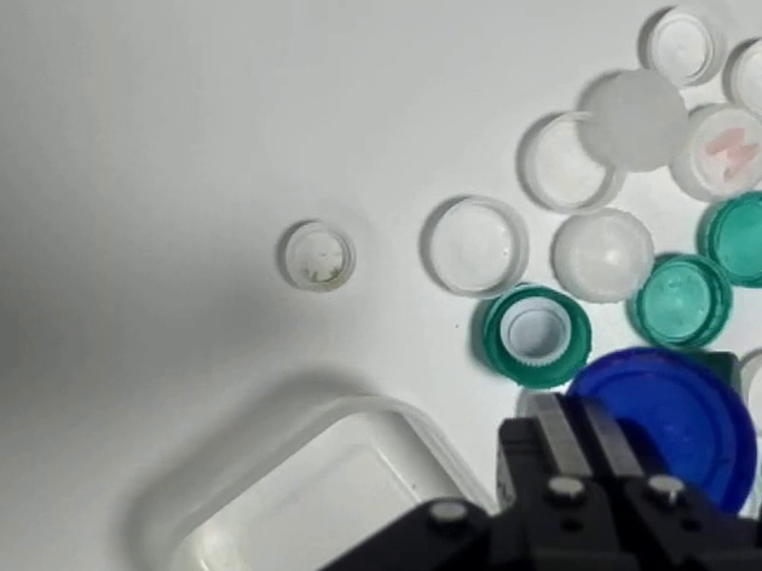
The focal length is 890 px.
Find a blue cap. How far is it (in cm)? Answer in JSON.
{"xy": [663, 394], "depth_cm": 17.3}
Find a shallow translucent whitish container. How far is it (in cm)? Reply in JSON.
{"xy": [362, 461], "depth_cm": 35.1}
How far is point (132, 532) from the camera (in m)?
0.34
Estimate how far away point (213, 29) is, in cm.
32.5
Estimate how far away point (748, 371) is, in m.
0.37
